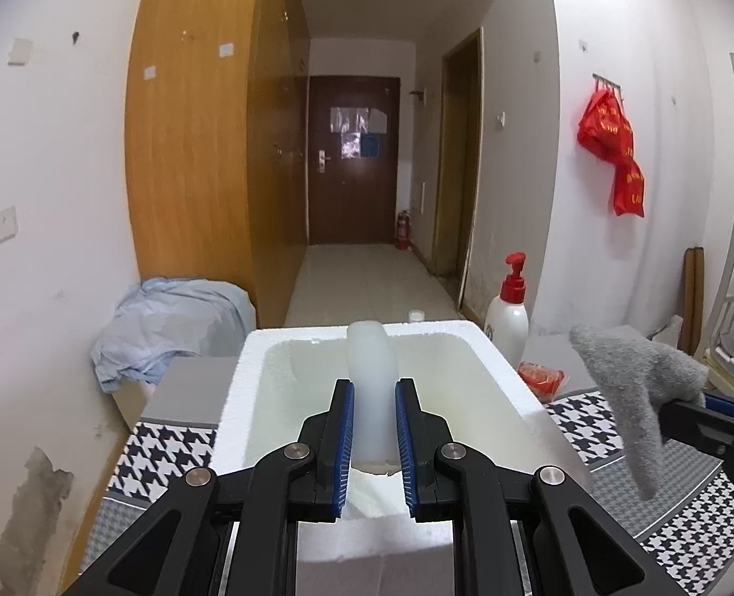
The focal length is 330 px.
Give me the range from the camera to the white foam box seen at (523, 396). Answer: 0.169 m.
Which is at less depth: the spot at pixel (342, 260) or the spot at pixel (548, 440)? Answer: The spot at pixel (548, 440).
From this vantage point, how far off is the spot at pixel (332, 304)? Answer: 2.384 m.
Find the depth of the spot at pixel (431, 238). Answer: 2.920 m.
Can you tell if the spot at pixel (315, 398) is closer to the camera than the spot at pixel (596, 183)? Answer: Yes.
Find the depth of the spot at pixel (597, 213). Answer: 1.207 m.
how far is the spot at pixel (342, 260) from the white foam box seen at (523, 396) in real life Answer: 3.235 m.
